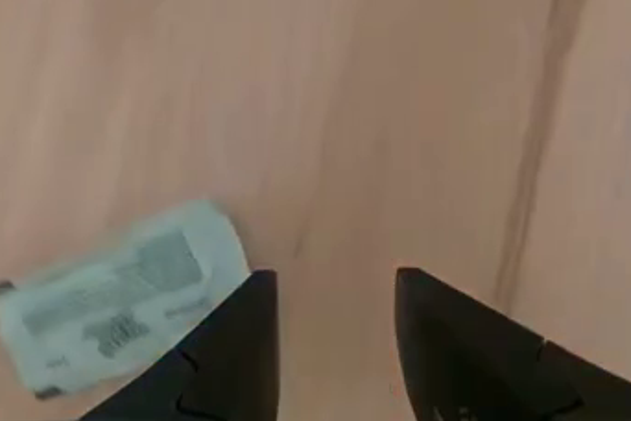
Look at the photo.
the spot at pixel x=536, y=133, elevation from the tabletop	0.0 centimetres
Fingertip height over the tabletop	3.0 centimetres
